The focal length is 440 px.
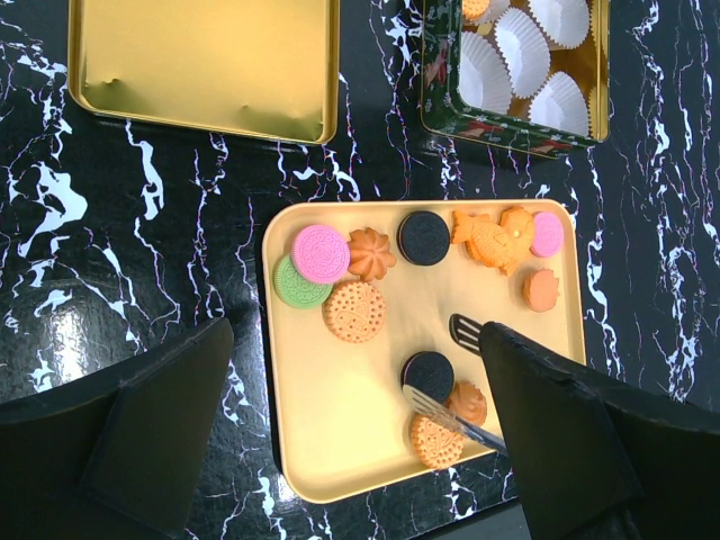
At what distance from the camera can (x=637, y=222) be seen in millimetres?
491

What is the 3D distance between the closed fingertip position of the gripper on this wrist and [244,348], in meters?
0.186

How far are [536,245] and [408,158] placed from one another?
0.150m

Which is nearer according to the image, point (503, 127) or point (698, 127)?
point (503, 127)

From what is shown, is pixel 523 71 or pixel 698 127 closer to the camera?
pixel 523 71

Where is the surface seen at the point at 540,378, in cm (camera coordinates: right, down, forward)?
(4.2, 2.4, 10.2)

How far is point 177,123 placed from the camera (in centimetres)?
29.2

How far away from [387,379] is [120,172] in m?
0.244

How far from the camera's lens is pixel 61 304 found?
268 millimetres

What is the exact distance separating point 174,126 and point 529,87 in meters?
0.298

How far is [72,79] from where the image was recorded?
10.67 inches

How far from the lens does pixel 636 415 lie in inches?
2.75

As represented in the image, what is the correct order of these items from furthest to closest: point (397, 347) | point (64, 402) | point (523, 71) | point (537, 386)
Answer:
1. point (523, 71)
2. point (397, 347)
3. point (537, 386)
4. point (64, 402)

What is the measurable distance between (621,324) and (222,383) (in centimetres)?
46.9

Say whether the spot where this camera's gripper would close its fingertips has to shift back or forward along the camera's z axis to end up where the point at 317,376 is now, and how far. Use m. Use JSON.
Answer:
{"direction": "forward", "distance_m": 0.181}

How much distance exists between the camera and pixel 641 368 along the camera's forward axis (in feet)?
1.596

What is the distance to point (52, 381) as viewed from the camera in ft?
0.869

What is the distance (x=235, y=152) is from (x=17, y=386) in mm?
200

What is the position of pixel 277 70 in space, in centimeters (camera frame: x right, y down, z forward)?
(-6.3, -15.2, 32.5)

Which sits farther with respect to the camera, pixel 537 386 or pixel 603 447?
pixel 537 386

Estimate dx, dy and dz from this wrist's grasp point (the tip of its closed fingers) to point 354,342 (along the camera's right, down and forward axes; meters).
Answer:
(-0.003, 0.033, 0.186)

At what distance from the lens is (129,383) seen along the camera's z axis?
8.7 centimetres

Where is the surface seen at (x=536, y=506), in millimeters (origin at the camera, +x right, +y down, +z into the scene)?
(42, 56, 104)

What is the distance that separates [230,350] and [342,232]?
0.204 meters

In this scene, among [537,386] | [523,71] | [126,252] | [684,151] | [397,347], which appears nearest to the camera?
[537,386]

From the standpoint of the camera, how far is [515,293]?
411 millimetres

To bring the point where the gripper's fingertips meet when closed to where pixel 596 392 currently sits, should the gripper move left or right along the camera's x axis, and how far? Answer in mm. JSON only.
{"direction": "right", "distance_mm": 48}
